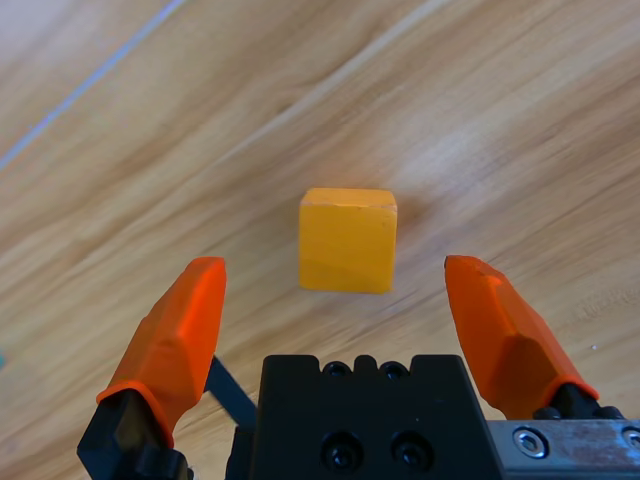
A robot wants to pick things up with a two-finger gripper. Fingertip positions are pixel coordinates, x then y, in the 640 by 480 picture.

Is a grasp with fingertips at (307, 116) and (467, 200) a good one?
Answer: No

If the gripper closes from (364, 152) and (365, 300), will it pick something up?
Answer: Yes

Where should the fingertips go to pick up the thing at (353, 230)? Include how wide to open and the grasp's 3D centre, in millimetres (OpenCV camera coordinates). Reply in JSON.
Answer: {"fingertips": [[285, 228], [411, 232]], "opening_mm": 62, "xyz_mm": [14, -9, 193]}

